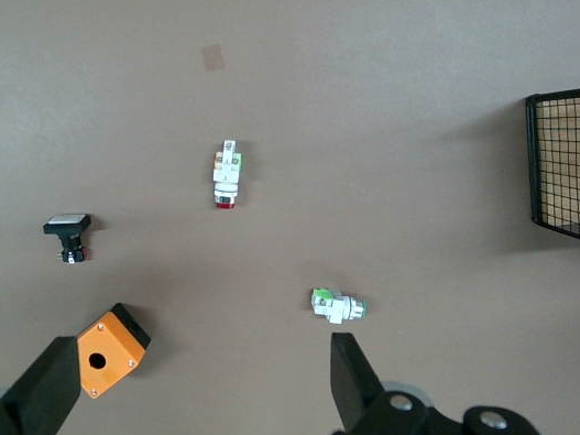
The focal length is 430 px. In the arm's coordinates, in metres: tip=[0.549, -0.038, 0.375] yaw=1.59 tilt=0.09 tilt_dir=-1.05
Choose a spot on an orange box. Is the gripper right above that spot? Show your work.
Orange box: at (110, 350)
Where the gripper would land: (250, 192)
Gap right in the image ~ -0.171 m
Gap up in the image ~ -0.183 m
Image right, in the arm's axes = (cos(yaw), sin(yaw)) = (cos(1.59), sin(1.59)) = (-0.019, 1.000)
Image up, in the arm's axes = (-sin(yaw), cos(yaw)) = (-1.000, -0.019)
Move = gap right * image right + gap up * image up = -0.171 * (-0.019, 1.000) + (-0.183) * (-1.000, -0.019) = (0.186, -0.168) m
Goal = tip + move = (0.549, -0.038) + (0.186, -0.168) = (0.735, -0.206) m
Length of the move = sqrt(0.186**2 + (-0.168)**2) = 0.251 m
Lined up (within 0.02 m)? 0.251 >= 0.02, so no
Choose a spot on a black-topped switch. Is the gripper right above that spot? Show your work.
Black-topped switch: at (69, 235)
Where the gripper would land: (250, 192)
Gap right in the image ~ -0.227 m
Gap up in the image ~ -0.048 m
Image right, in the arm's axes = (cos(yaw), sin(yaw)) = (cos(1.59), sin(1.59)) = (-0.019, 1.000)
Image up, in the arm's axes = (-sin(yaw), cos(yaw)) = (-1.000, -0.019)
Move = gap right * image right + gap up * image up = -0.227 * (-0.019, 1.000) + (-0.048) * (-1.000, -0.019) = (0.052, -0.226) m
Goal = tip + move = (0.549, -0.038) + (0.052, -0.226) = (0.601, -0.264) m
Length of the move = sqrt(0.052**2 + (-0.226)**2) = 0.232 m
Lined up (within 0.02 m)? 0.232 >= 0.02, so no
